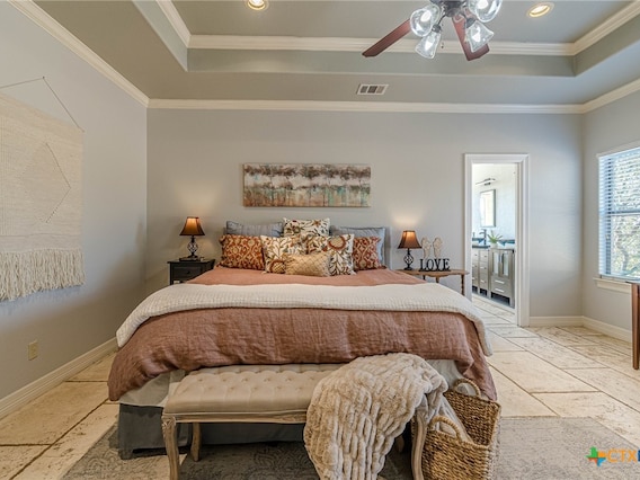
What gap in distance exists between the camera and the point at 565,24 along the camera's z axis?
286 cm

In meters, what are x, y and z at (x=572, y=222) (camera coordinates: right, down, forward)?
(3.12, -0.21, 4.01)

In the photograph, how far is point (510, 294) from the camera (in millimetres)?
4765

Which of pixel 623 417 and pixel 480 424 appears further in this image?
pixel 623 417

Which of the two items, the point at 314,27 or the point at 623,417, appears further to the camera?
the point at 314,27

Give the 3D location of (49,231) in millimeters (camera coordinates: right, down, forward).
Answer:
(-1952, -60, 2374)

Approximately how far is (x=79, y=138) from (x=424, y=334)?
9.86 feet

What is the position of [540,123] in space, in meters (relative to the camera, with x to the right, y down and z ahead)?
(2.70, -1.43, 3.98)

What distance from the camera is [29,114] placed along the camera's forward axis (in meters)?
2.23

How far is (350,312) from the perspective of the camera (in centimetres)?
171

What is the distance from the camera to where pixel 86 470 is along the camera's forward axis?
1.58 m

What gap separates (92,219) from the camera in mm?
2911

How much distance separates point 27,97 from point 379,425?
295 centimetres

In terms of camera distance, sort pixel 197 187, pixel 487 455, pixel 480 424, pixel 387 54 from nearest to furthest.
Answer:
pixel 487 455, pixel 480 424, pixel 387 54, pixel 197 187

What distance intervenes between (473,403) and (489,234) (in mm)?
5200

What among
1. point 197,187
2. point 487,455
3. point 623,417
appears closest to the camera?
point 487,455

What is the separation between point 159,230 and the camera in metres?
3.89

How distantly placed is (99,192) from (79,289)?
0.88 meters

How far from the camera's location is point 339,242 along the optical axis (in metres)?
3.25

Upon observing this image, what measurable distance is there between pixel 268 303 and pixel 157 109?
3279mm

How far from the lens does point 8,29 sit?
2.09 metres

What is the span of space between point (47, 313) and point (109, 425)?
1.05 meters

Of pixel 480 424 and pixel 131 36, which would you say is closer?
pixel 480 424
